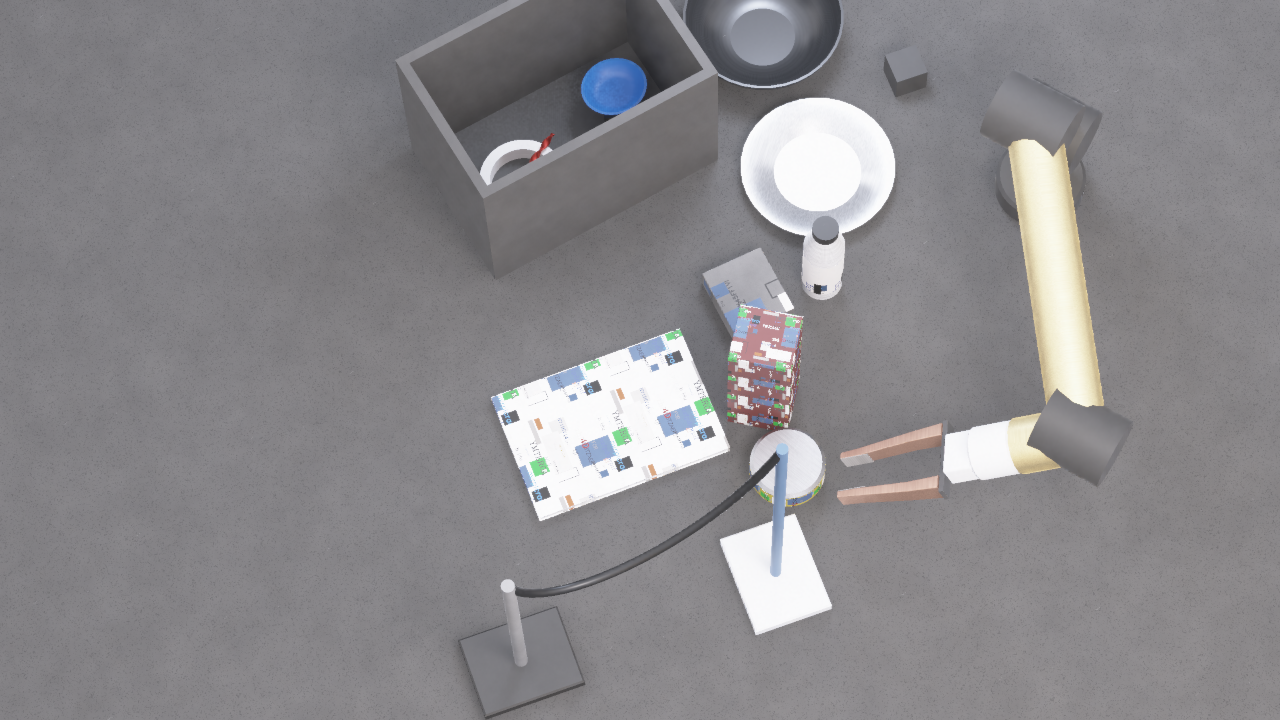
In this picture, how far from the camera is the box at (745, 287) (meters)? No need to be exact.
That's 3.7 m.

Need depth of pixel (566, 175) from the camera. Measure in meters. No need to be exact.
Pixel (566, 175) sits about 3.6 m away.

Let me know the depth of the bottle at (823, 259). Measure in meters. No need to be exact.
I'd estimate 3.7 m.

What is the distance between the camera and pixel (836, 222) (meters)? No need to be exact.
About 3.6 m.

